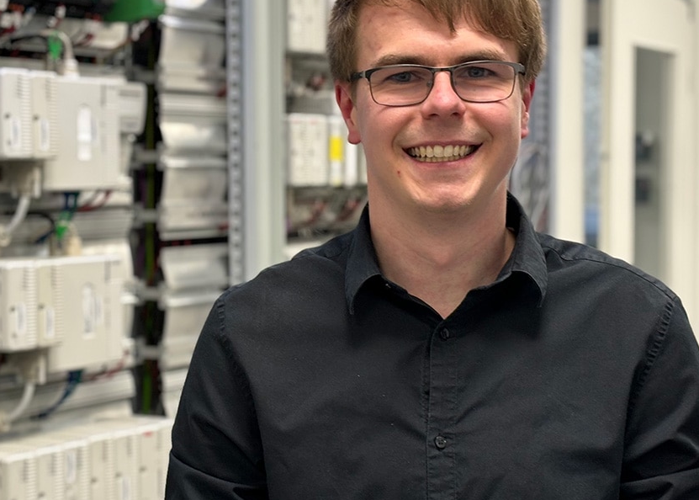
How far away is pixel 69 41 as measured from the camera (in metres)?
2.77

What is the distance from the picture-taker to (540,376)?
150 centimetres

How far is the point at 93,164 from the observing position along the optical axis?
2682mm

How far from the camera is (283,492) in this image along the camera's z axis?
1.49m

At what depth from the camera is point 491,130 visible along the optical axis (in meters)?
1.47

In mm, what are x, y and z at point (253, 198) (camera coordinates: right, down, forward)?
(-208, -112, 2971)

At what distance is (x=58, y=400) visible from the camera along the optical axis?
2814 mm

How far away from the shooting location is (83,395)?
290 cm

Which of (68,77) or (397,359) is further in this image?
(68,77)

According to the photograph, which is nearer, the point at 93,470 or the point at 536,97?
the point at 93,470

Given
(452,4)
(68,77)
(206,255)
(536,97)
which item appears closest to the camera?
(452,4)

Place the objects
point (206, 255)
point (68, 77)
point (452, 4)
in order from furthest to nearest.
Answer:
point (206, 255) > point (68, 77) > point (452, 4)

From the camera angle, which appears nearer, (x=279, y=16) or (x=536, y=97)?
(x=279, y=16)

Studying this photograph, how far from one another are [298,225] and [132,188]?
0.53 meters

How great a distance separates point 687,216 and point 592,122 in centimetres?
84

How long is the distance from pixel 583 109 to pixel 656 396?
2.87 m

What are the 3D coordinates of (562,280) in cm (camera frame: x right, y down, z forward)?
(24, 3, 156)

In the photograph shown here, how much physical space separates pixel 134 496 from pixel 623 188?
2.22 meters

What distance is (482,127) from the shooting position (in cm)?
147

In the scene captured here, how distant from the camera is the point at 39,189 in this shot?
2.58 metres

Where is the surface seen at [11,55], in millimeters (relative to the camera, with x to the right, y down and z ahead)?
(-675, -387, 2724)

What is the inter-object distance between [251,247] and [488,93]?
1564 mm

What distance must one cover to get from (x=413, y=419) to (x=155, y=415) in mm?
1714
